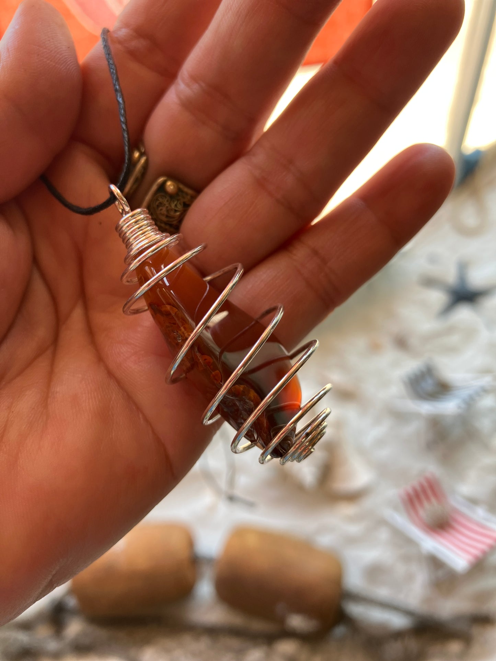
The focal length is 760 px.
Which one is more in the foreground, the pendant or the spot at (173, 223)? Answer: The pendant
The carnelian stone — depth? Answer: 5.7 inches
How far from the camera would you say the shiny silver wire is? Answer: 5.7 inches
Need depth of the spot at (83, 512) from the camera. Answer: 5.9 inches
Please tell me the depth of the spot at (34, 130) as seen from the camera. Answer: 6.2 inches
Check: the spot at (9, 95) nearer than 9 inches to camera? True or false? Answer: True
